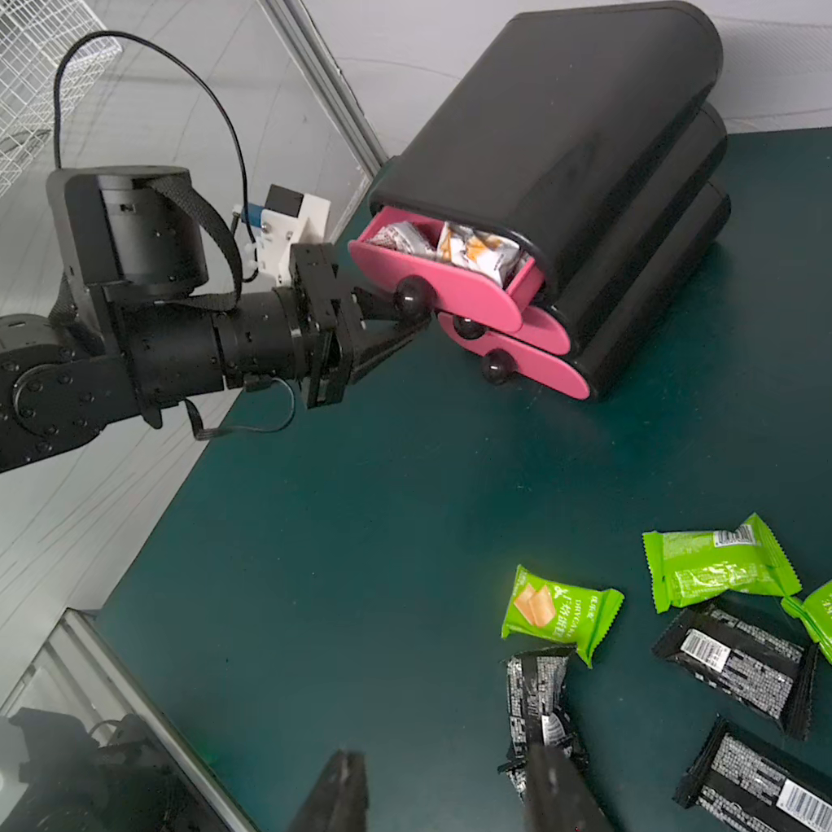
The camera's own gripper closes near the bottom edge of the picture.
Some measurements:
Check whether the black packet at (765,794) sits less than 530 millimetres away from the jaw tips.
yes

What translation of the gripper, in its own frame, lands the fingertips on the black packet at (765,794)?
right: 185 millimetres, then down: 197 millimetres, then forward: 139 millimetres

